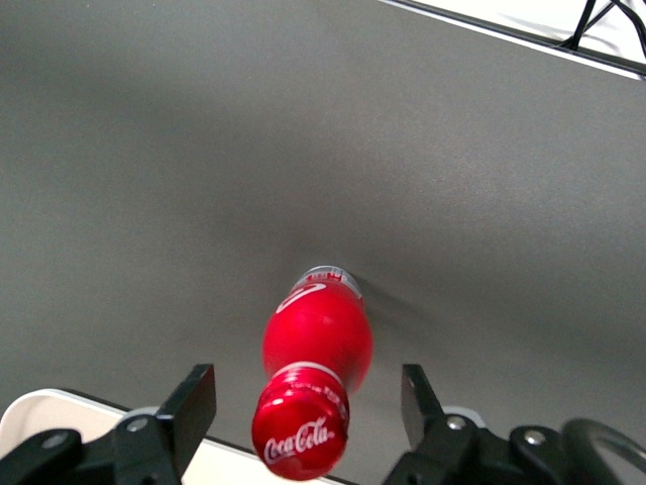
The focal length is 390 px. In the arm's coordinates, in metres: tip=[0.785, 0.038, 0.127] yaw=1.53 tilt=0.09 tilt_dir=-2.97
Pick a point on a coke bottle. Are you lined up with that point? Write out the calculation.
Coke bottle: pixel (315, 379)
Going straight down, the gripper lands at: (303, 376)
Offset right in the image ≈ 0.007 m
Offset up in the image ≈ 0.014 m
Image right, in the arm's axes = (cos(yaw), sin(yaw)) = (cos(1.53), sin(1.53)) = (0.041, 0.999)
Image up, in the arm's axes = (-sin(yaw), cos(yaw)) = (-0.999, 0.041)
Move = offset right × image right + offset up × image up = 0.007 × (0.041, 0.999) + 0.014 × (-0.999, 0.041) = (-0.014, 0.008) m
Goal = tip + move = (0.785, 0.038) + (-0.014, 0.008) = (0.771, 0.046) m
Distance to move = √((-0.014)² + 0.008²) = 0.016 m
Lined up (within 0.02 m)? 0.016 < 0.02, so yes
